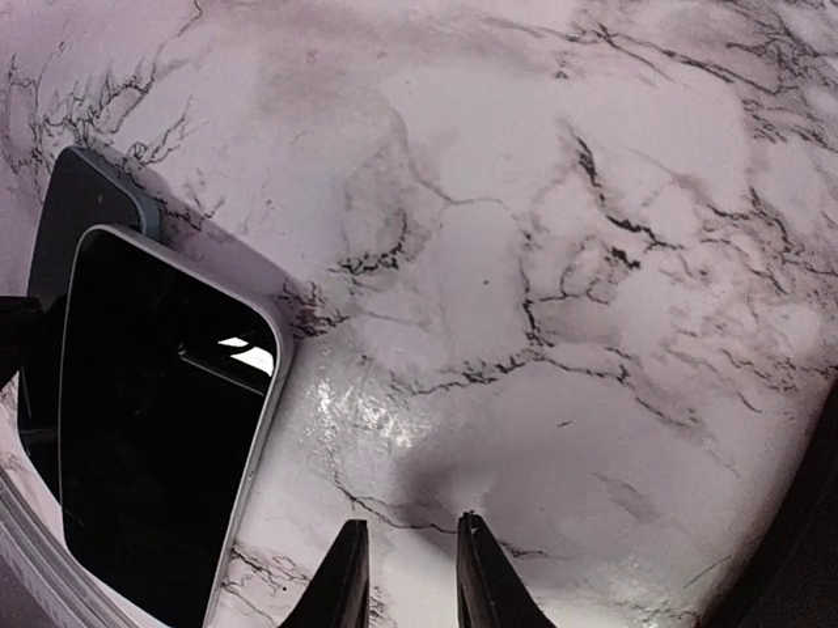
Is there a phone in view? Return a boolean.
True
